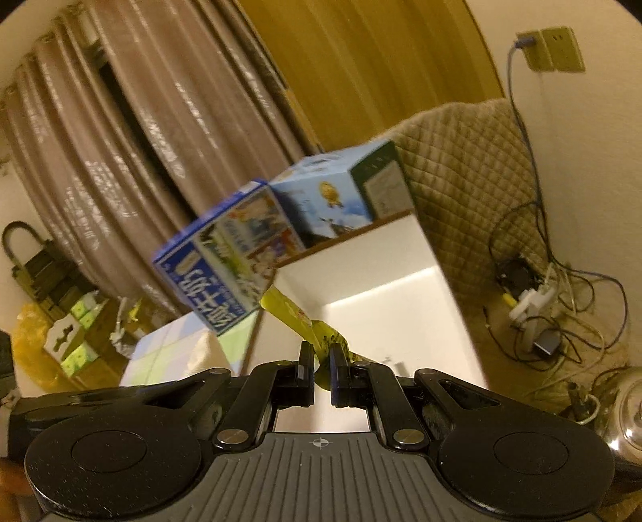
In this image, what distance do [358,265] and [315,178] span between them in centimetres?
16.9

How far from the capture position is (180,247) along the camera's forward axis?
543 mm

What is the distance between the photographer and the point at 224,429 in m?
0.059

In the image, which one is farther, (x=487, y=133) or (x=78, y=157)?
(x=78, y=157)

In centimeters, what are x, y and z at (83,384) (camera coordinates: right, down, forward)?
(-126.8, 57.3, 118.0)

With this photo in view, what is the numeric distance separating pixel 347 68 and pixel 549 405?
837 millimetres

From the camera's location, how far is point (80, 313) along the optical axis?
1315 millimetres

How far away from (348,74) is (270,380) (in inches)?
26.28

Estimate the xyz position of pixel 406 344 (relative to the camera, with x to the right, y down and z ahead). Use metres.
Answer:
(0.119, 0.091, 0.394)

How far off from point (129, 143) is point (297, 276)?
1.432m

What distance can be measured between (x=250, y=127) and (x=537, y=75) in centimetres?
127.6

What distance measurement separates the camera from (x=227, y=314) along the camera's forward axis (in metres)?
0.634

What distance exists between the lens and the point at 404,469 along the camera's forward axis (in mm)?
47

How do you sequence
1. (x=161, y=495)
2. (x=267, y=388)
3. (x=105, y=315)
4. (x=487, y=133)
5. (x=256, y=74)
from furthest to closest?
(x=105, y=315) → (x=256, y=74) → (x=487, y=133) → (x=267, y=388) → (x=161, y=495)

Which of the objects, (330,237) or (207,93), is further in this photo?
(207,93)

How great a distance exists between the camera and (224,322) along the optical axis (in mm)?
637

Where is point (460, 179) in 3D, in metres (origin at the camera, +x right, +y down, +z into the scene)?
(0.328, -0.228, 0.618)

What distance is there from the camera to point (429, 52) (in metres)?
0.515

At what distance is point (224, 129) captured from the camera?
134.8 cm

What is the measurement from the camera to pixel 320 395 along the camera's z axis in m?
0.394

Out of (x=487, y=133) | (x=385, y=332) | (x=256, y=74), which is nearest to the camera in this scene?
(x=385, y=332)

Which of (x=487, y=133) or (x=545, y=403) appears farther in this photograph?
(x=487, y=133)

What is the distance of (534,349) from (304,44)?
2.769 ft
